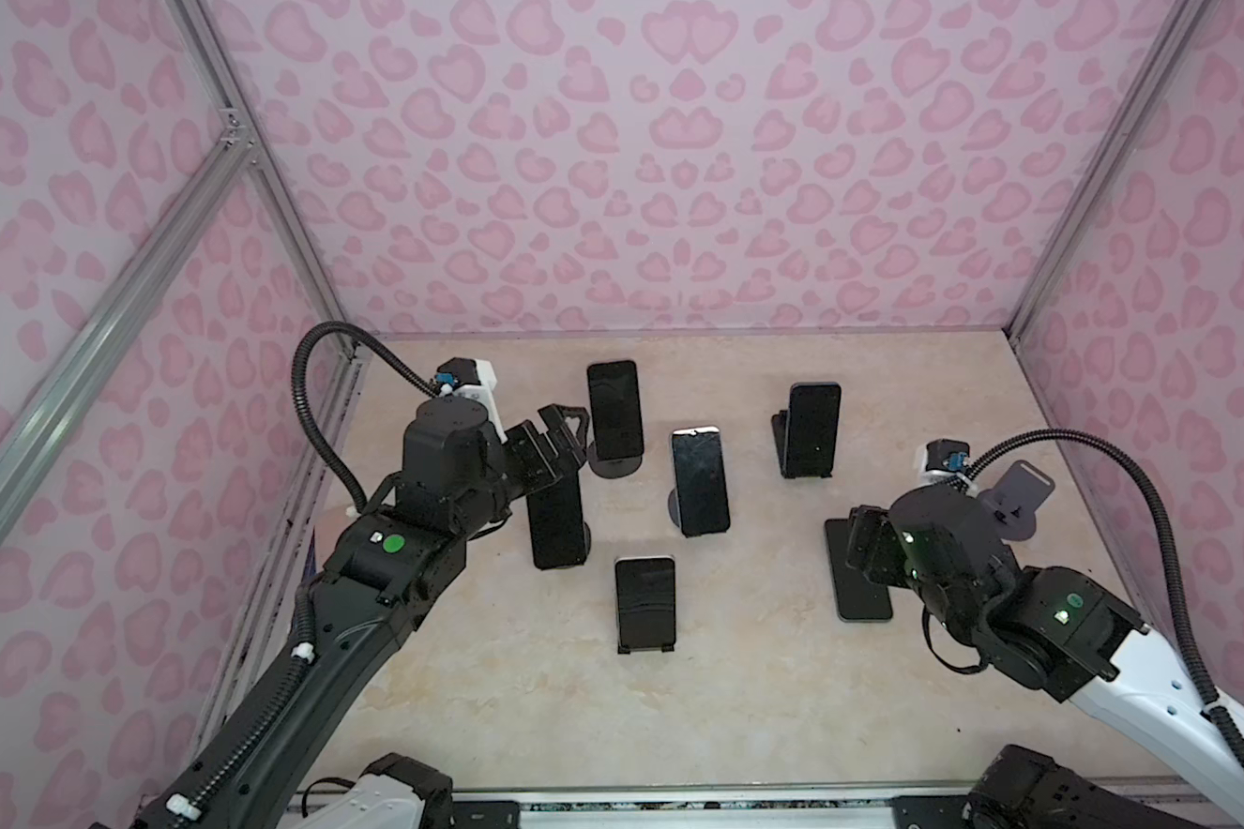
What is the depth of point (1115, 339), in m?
1.04
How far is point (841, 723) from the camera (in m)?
0.83
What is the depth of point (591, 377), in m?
0.97
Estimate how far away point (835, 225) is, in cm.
110.7
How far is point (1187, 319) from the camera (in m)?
0.91
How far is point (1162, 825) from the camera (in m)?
0.56
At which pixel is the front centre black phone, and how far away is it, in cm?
(643, 619), 83.9 cm
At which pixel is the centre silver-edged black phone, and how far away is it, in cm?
(702, 491), 95.8 cm
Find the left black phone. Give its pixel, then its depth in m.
(555, 518), 0.909 m
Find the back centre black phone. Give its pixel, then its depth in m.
(613, 383), 0.970 m
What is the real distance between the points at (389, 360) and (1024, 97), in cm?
88.9
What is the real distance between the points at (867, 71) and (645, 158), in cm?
31.7
